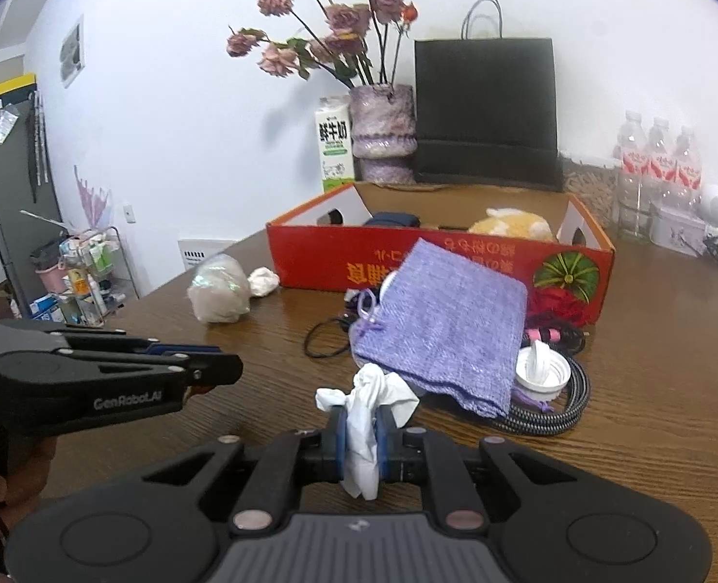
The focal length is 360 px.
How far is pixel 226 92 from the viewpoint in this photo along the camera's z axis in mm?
896

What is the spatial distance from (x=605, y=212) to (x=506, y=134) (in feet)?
0.715

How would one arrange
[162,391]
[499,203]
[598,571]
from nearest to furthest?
1. [598,571]
2. [162,391]
3. [499,203]

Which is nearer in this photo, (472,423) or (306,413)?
(472,423)

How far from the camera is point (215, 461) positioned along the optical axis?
0.071 m

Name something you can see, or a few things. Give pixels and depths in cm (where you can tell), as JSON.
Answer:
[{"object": "purple pouch", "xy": [447, 328], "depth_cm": 21.3}, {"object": "crumpled white tissue", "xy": [364, 415]}]

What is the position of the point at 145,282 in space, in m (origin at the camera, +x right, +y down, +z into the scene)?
(-1.058, -0.071, 1.577)

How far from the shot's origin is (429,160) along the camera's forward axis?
2.060ft

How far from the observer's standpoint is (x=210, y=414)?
22.5 cm

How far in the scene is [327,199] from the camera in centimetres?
47.1

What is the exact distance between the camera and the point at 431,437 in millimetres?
89

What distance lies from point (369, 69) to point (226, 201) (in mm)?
670

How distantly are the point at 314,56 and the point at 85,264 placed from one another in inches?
55.29

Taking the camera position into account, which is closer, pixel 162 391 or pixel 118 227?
pixel 162 391

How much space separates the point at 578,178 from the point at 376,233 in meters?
0.431

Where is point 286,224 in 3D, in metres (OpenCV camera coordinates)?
(-0.078, -0.074, 0.384)

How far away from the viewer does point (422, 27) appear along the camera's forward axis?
1.960 ft

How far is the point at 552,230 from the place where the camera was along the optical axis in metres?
0.454
